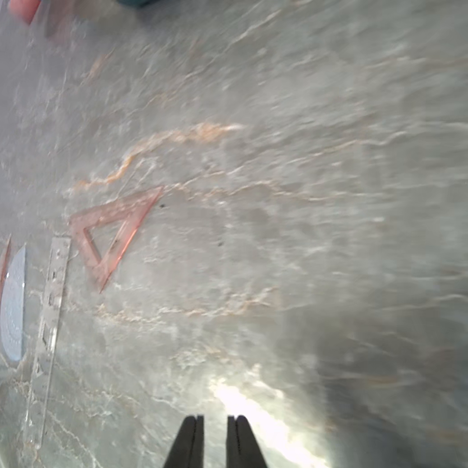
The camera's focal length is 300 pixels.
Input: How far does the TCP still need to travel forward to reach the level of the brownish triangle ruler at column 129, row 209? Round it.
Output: 0.14 m.
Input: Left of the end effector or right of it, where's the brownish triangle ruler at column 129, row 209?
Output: Left.
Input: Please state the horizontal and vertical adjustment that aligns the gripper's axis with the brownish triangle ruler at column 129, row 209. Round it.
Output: 0.06 m left / 0.03 m up.
